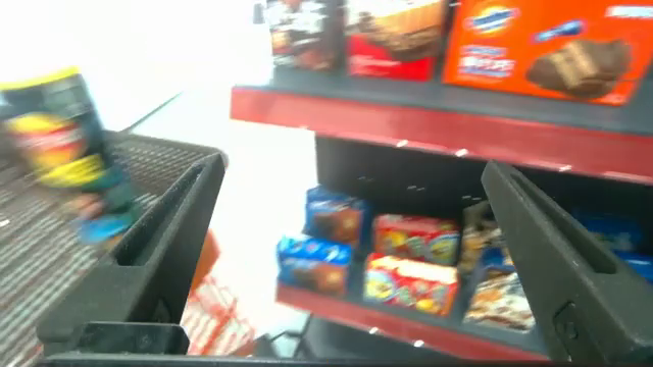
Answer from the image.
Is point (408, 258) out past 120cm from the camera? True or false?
false

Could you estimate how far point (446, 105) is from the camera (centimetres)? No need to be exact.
35

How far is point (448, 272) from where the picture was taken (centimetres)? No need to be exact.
56

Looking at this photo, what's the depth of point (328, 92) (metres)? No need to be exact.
0.38

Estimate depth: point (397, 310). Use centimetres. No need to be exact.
59

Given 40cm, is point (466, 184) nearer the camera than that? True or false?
false

